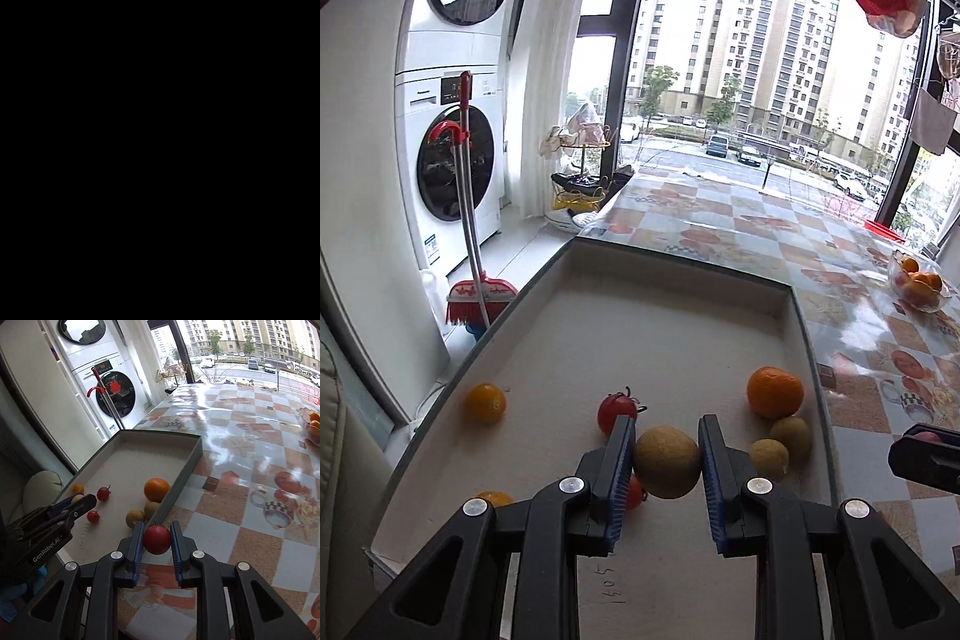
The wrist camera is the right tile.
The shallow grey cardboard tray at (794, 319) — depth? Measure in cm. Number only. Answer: 24.7
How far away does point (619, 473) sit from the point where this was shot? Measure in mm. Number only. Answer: 85
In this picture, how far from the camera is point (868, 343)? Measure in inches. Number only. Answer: 10.9
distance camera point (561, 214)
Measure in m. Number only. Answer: 1.626
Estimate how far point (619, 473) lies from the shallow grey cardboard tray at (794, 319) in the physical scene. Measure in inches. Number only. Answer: 8.5
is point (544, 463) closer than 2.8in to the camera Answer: No.
